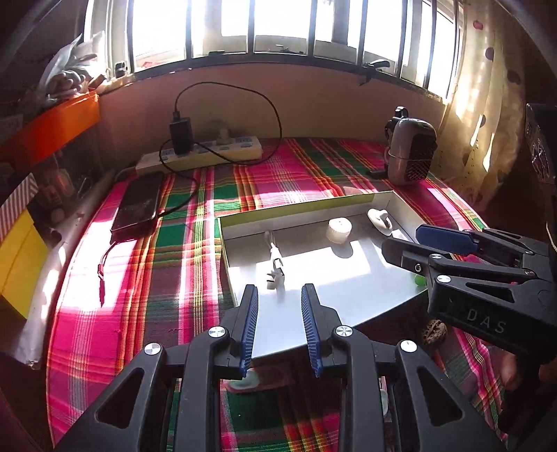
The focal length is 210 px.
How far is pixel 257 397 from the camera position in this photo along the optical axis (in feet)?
0.421

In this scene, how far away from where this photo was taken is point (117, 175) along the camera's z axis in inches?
14.32

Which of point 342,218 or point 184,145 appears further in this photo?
point 184,145

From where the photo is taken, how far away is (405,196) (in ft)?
1.104

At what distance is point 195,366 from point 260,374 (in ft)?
0.291

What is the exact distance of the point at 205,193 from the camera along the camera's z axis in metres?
0.310

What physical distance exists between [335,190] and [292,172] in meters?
0.086

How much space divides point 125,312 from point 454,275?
26.5cm

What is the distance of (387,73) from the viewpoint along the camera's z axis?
422 millimetres

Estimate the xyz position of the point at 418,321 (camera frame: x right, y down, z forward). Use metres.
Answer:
(0.141, 0.087, 0.171)

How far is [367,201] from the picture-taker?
269 millimetres

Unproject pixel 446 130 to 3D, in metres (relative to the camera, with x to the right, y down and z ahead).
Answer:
(0.610, -0.383, 0.530)

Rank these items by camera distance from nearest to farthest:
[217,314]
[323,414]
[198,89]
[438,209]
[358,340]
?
[358,340] < [323,414] < [217,314] < [438,209] < [198,89]

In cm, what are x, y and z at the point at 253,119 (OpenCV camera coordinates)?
(-6.0, -27.5, 45.3)

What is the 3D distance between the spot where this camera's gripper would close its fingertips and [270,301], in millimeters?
64

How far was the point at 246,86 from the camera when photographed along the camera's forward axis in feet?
1.284

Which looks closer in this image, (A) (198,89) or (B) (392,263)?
(B) (392,263)

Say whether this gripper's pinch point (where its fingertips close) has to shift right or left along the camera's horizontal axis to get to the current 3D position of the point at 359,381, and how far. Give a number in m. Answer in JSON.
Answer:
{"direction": "right", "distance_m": 0.025}

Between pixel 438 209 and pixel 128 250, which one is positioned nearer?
pixel 128 250

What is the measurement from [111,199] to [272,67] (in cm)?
43.2

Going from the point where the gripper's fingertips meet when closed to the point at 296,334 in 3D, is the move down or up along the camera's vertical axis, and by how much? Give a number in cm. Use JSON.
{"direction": "down", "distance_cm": 4.8}

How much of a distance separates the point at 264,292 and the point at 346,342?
0.131 meters

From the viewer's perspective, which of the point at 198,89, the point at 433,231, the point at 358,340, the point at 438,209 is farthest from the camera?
the point at 198,89

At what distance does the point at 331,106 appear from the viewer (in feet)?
1.516

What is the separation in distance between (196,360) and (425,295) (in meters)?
0.197

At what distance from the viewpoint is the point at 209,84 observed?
1.208ft

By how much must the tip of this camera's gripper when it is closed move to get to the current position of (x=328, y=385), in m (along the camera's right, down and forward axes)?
(0.039, 0.083, 0.005)
